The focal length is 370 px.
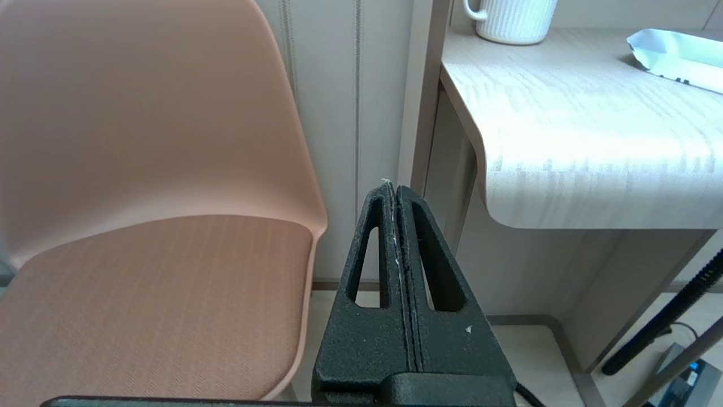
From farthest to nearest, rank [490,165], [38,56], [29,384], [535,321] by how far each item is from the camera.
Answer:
[535,321] → [38,56] → [29,384] → [490,165]

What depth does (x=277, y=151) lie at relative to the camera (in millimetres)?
670

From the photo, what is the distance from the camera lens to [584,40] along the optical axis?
0.485m

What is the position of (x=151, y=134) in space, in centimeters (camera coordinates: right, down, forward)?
(-37.9, -13.3, 65.7)

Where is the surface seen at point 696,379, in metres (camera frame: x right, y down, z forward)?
(0.752, 0.384, 0.823)

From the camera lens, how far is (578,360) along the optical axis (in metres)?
0.881

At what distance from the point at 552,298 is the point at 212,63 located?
3.062ft

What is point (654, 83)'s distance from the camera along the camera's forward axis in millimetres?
373

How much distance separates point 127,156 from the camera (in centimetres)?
67.0

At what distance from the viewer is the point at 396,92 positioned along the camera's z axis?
2.216ft

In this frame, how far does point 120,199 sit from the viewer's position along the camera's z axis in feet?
2.253

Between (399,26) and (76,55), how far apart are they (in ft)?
1.629

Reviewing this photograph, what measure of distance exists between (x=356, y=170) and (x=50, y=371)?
58.6 cm

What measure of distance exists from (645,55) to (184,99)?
665mm

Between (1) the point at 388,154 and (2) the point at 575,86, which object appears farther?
(1) the point at 388,154

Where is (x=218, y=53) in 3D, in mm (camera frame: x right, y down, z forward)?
(-235, -252, 595)

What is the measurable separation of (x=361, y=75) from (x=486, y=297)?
648 mm

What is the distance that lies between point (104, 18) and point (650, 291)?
102.4cm

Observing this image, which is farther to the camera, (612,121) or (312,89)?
(312,89)

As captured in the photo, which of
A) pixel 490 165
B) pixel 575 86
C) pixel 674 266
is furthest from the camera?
pixel 674 266

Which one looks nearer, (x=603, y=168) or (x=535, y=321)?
(x=603, y=168)

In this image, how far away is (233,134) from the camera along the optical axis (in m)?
0.672

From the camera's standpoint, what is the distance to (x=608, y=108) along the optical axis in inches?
13.03
